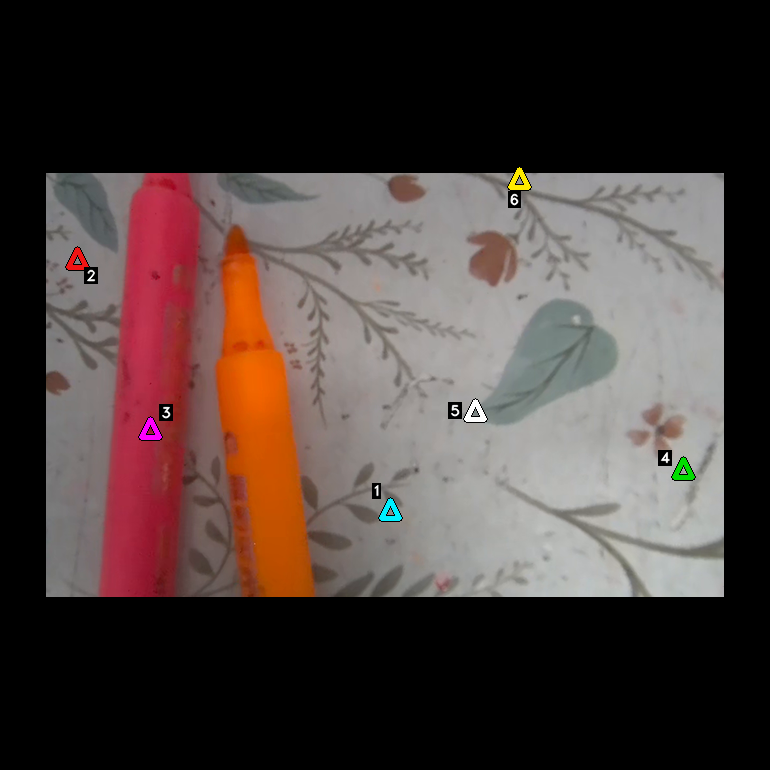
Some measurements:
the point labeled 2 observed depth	9.1 centimetres
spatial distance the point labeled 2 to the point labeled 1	9.1 centimetres
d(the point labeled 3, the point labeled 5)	7.0 centimetres
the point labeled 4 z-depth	11.1 centimetres
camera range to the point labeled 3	8.1 centimetres
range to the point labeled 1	10.1 centimetres
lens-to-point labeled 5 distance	10.4 centimetres
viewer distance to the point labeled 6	10.8 centimetres
